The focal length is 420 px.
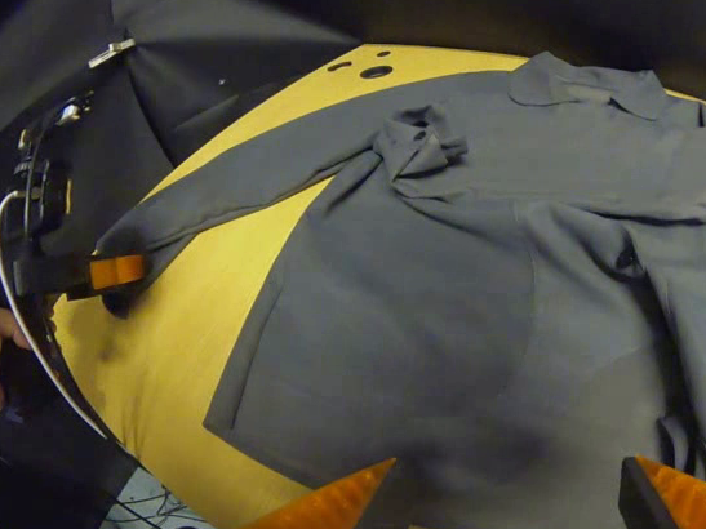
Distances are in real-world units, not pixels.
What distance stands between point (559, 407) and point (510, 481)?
6.3cm

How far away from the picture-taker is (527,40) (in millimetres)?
531

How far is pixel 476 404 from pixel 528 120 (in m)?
0.38

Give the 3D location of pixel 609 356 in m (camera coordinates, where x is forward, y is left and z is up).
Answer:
(0.226, -0.165, -0.070)

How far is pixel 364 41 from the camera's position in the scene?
0.76m

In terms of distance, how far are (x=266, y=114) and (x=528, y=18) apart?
17.18 inches

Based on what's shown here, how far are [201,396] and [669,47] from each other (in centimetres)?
70.8

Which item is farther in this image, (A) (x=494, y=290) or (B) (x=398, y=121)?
(B) (x=398, y=121)

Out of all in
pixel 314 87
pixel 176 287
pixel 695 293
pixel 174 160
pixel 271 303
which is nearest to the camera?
pixel 695 293

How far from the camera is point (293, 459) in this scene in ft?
0.82

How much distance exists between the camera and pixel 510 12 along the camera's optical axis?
492mm

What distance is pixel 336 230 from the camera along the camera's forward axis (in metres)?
0.38

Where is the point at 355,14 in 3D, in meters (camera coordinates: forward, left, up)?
(0.675, 0.050, 0.540)

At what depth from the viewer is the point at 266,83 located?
0.86 meters

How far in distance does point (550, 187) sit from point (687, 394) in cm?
23.9

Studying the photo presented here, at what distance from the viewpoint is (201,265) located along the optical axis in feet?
1.39

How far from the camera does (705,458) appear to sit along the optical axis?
14.3 centimetres

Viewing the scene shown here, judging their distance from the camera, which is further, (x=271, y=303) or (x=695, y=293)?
(x=271, y=303)

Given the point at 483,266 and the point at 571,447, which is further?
the point at 483,266

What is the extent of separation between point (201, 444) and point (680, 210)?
0.45 m

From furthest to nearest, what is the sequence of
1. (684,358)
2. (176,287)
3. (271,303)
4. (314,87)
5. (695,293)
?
(314,87), (176,287), (271,303), (695,293), (684,358)

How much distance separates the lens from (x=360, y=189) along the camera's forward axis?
0.41 meters

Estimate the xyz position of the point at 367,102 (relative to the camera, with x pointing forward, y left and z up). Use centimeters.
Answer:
(54.7, -0.3, 25.5)
